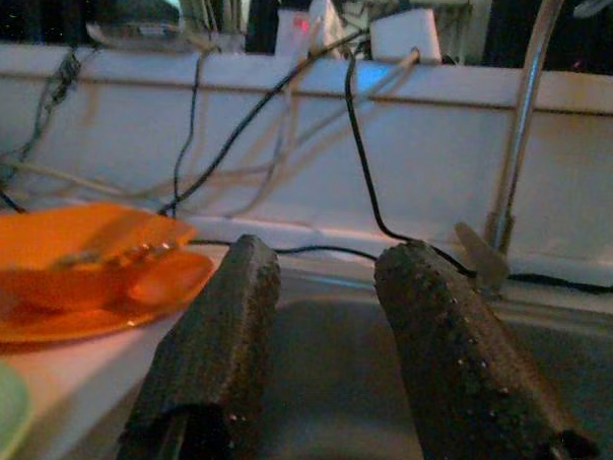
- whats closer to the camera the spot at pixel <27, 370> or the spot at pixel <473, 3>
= spot at pixel <27, 370>
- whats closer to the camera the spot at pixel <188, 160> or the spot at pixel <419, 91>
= spot at pixel <419, 91>
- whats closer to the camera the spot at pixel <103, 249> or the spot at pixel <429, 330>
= spot at pixel <429, 330>
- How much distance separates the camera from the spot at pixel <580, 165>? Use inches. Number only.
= 17.2
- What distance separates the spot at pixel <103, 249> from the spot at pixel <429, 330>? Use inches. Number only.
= 16.0
